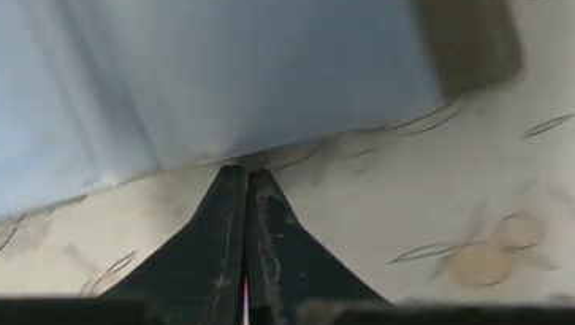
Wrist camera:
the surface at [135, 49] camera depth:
0.134 m
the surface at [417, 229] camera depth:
0.150 m
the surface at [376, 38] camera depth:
0.127 m
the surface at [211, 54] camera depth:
0.132 m
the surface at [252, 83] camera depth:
0.133 m
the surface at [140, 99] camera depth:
0.139 m
